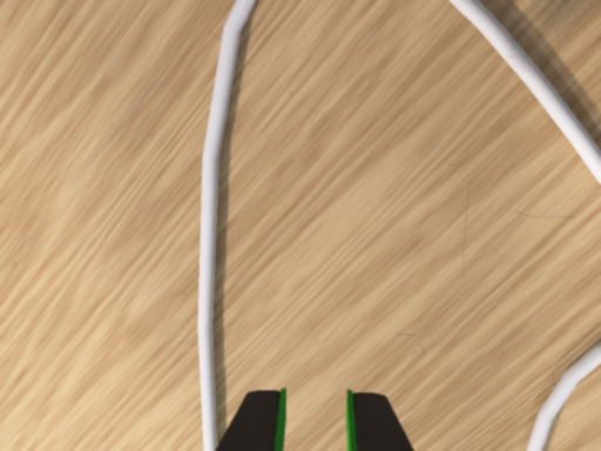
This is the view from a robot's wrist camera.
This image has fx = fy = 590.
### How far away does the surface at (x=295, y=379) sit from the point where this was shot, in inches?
~7.0 inches

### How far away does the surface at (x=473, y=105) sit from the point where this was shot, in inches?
~5.8 inches

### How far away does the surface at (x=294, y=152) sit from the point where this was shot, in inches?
~6.1 inches

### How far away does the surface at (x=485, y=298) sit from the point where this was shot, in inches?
~6.5 inches

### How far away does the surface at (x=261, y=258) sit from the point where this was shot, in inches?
~6.5 inches

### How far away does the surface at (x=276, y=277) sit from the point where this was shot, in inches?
~6.6 inches

